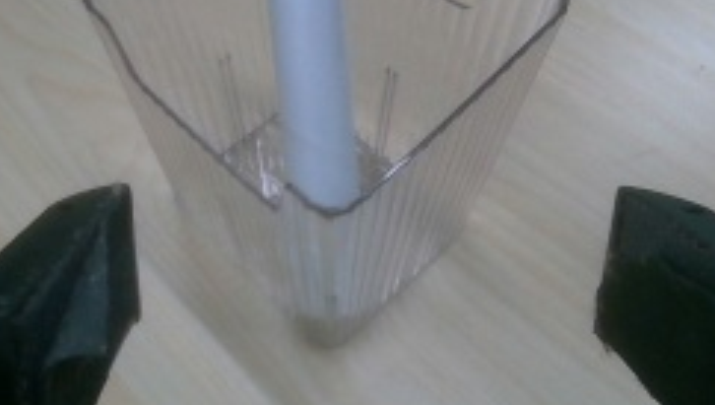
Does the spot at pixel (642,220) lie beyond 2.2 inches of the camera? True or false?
True

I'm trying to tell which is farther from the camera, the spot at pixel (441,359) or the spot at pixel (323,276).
spot at pixel (441,359)

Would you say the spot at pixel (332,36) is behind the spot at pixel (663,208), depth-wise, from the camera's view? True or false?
True

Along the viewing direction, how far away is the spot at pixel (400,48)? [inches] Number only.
9.1

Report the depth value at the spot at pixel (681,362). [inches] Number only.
3.3

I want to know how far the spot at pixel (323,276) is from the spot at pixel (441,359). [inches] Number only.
3.0

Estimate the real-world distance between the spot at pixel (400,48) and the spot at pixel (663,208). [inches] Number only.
6.1

